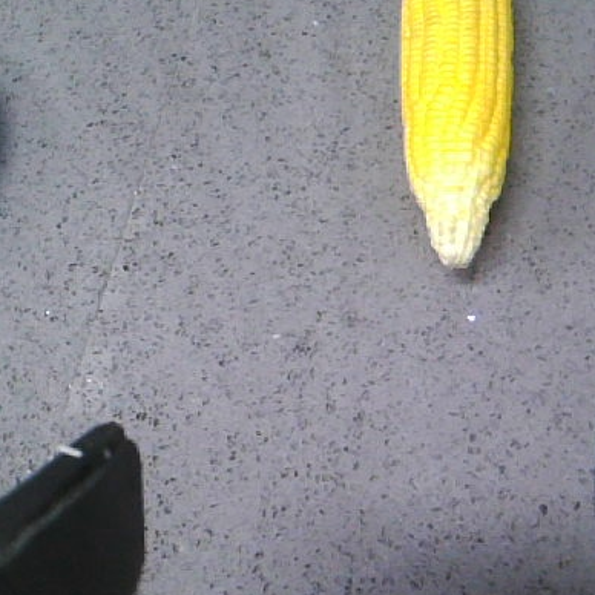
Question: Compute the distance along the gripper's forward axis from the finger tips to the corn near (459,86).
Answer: About 212 millimeters.

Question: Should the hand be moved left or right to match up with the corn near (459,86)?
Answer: Right, that's it.

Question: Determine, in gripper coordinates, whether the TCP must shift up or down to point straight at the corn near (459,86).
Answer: You'd move up.

